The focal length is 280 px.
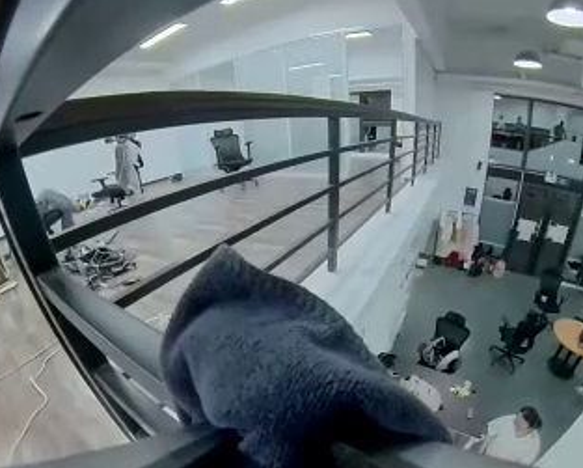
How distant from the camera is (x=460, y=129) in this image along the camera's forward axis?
652.2 cm

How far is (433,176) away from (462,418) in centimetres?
375.2

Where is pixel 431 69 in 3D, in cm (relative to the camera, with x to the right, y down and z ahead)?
(288.5, -348.5, 534.6)

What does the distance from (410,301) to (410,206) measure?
3.87 metres

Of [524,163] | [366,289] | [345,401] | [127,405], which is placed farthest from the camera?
[524,163]

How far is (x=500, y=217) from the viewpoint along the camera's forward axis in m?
6.78

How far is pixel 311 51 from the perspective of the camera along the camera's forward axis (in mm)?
4734

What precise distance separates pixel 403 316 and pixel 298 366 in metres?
5.70

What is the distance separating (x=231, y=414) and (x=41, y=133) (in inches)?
21.59

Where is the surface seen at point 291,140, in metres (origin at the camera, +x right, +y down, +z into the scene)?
(0.007, -1.802, 5.439)

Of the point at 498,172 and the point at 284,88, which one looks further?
the point at 498,172

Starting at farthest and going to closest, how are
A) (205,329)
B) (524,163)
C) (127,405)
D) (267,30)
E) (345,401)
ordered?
(524,163)
(267,30)
(127,405)
(205,329)
(345,401)

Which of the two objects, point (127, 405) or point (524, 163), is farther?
point (524, 163)

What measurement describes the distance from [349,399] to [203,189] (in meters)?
0.74

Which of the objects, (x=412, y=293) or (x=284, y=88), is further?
(x=412, y=293)

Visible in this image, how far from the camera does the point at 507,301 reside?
5.76 m

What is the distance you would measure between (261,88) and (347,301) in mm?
5205

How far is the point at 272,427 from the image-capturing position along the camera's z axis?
7.5 cm

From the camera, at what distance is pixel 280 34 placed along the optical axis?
4877mm

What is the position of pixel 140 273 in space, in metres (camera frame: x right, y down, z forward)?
(-1.245, 0.294, 2.129)

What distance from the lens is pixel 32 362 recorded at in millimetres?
1141

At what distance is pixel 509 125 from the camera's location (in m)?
6.07

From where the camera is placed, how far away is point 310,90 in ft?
16.38
